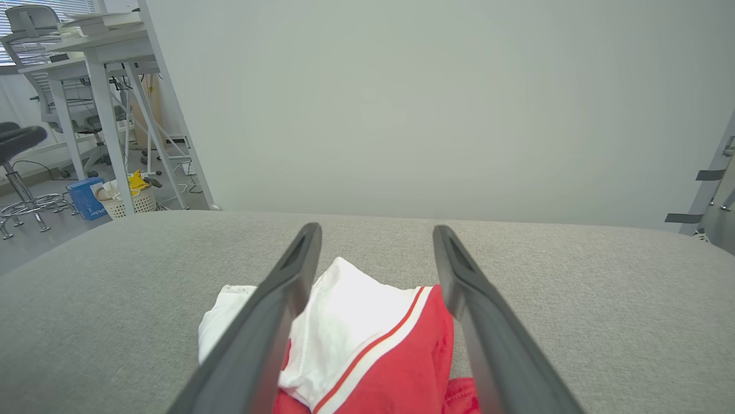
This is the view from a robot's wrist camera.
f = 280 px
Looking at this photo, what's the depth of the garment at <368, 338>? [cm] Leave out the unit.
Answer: 19.4
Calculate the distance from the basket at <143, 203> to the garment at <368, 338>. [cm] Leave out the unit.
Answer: 161.3
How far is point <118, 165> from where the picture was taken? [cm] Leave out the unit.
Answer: 106.3
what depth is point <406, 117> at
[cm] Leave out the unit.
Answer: 58.7
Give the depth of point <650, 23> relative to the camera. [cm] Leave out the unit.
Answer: 41.6
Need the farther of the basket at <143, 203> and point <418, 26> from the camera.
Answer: basket at <143, 203>
